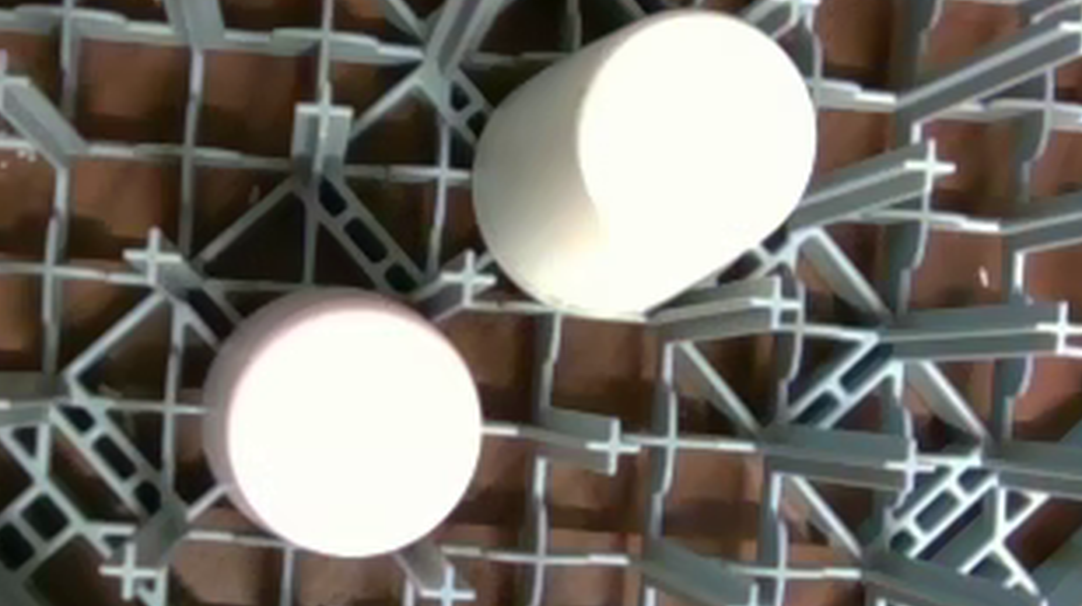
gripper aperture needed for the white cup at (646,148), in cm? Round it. 6 cm
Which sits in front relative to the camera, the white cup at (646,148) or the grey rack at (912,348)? the white cup
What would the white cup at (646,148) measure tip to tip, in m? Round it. 0.09 m
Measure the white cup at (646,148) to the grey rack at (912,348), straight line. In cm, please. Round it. 14 cm
